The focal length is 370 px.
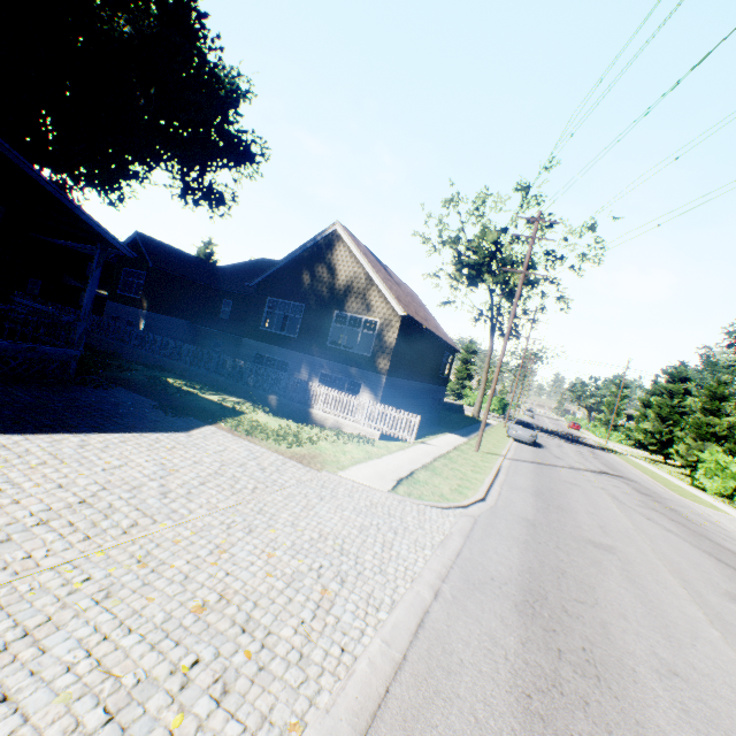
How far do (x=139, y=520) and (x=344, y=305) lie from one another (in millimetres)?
16722

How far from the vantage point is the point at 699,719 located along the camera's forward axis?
4.21 m

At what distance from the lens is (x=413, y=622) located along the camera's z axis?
15.0ft

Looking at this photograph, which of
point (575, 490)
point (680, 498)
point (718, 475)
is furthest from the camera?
point (718, 475)

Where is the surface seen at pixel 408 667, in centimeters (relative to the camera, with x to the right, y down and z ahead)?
(43, 315, 388)

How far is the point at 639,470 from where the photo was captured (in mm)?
28062

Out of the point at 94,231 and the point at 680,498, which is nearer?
the point at 94,231

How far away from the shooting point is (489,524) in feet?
28.4

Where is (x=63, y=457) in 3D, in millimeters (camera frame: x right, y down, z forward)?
(-5466, 1602, 6613)

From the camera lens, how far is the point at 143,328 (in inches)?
1094

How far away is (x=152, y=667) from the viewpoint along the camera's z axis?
3.10m

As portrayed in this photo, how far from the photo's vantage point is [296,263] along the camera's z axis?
2250 centimetres

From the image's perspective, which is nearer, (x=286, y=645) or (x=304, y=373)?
(x=286, y=645)

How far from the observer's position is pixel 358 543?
6.12 meters

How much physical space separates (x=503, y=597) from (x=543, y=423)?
66.9m

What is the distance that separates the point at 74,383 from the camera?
38.5ft

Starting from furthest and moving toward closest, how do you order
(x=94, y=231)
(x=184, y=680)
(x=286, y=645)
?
(x=94, y=231) → (x=286, y=645) → (x=184, y=680)

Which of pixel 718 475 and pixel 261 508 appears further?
pixel 718 475

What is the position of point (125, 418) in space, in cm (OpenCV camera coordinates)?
(-635, 131, 966)

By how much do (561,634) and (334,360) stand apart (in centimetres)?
1688

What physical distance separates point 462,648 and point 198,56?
35092 millimetres

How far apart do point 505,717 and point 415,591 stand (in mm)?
1792

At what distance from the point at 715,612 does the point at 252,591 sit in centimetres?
882
